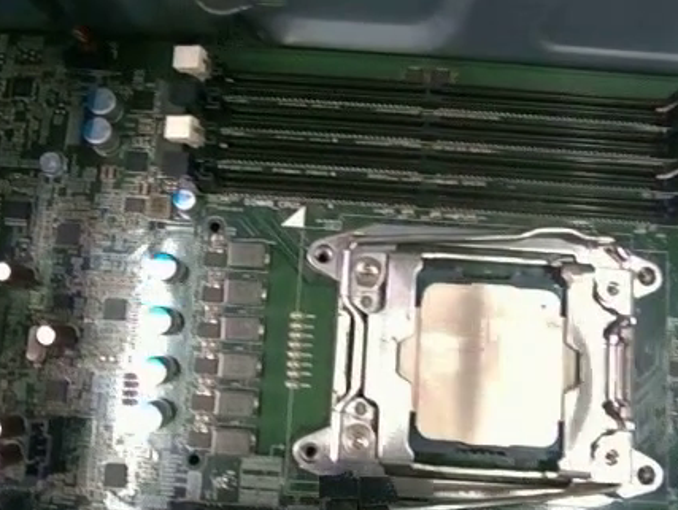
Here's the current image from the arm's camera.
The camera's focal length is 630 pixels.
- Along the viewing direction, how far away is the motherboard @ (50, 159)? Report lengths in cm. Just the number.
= 18.5
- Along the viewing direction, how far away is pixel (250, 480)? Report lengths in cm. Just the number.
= 17.6
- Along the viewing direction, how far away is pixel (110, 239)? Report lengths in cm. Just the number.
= 18.4
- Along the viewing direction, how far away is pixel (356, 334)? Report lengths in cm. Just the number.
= 17.8
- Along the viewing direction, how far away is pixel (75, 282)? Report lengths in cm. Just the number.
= 18.2
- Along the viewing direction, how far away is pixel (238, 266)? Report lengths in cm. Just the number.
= 17.8
